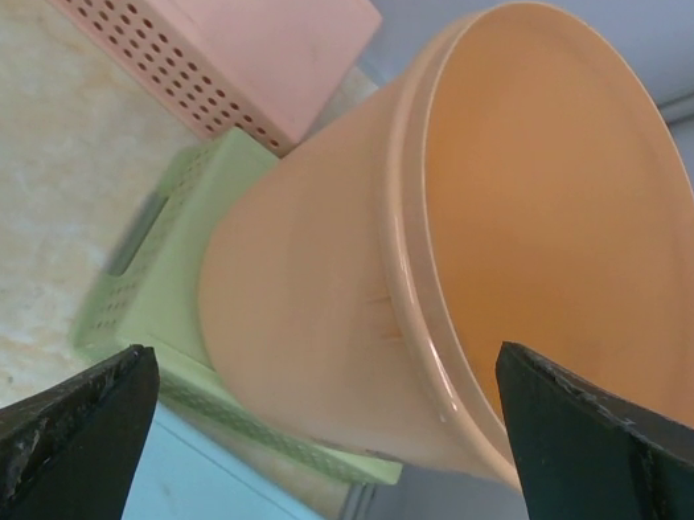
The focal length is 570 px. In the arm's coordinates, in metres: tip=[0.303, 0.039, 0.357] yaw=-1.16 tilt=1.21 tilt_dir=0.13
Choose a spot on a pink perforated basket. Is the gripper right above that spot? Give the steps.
Pink perforated basket: at (237, 27)
Where the gripper would land: (47, 389)
Gap right in the image ≈ 0.088 m
Gap up in the image ≈ 0.289 m
Image right, in the arm's axes = (cos(yaw), sin(yaw)) = (cos(-1.16), sin(-1.16)) = (0.399, -0.917)
Image up, in the arm's axes = (-sin(yaw), cos(yaw)) = (0.917, 0.399)
Move = gap right · image right + gap up · image up = 0.088 · (0.399, -0.917) + 0.289 · (0.917, 0.399) = (0.300, 0.035) m
Target = tip + move = (0.303, 0.039) + (0.300, 0.035) = (0.603, 0.074) m
Distance to move = √(0.300² + 0.035²) = 0.302 m
Lined up (within 0.02 m)? 0.302 ≥ 0.02, so no
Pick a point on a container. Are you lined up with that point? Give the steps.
Container: at (475, 220)
Where the gripper would land: (47, 389)
Gap right in the image ≈ 0.231 m
Gap up in the image ≈ 0.122 m
Image right, in the arm's axes = (cos(yaw), sin(yaw)) = (cos(-1.16), sin(-1.16)) = (0.399, -0.917)
Image up, in the arm's axes = (-sin(yaw), cos(yaw)) = (0.917, 0.399)
Move = gap right · image right + gap up · image up = 0.231 · (0.399, -0.917) + 0.122 · (0.917, 0.399) = (0.204, -0.163) m
Target = tip + move = (0.303, 0.039) + (0.204, -0.163) = (0.507, -0.124) m
Distance to move = √(0.204² + (-0.163)²) = 0.261 m
Lined up (within 0.02 m)? 0.261 ≥ 0.02, so no
